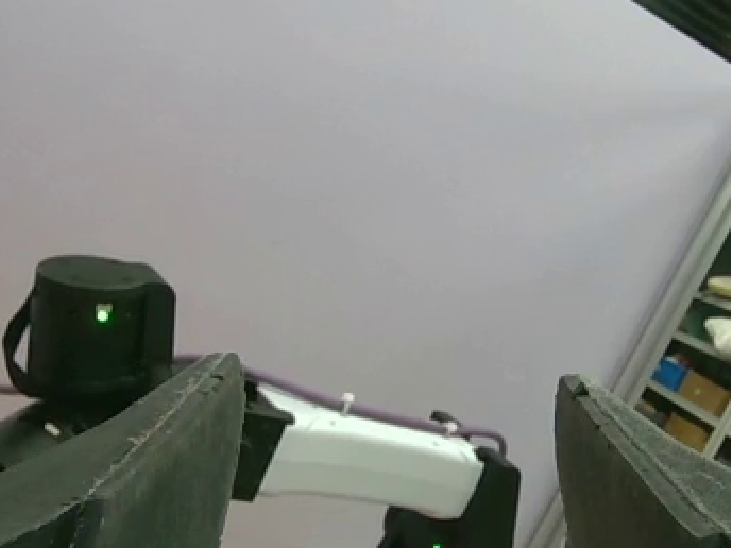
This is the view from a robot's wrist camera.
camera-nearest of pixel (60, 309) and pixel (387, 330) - pixel (60, 309)
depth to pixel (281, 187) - 893 millimeters
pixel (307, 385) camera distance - 934 millimeters
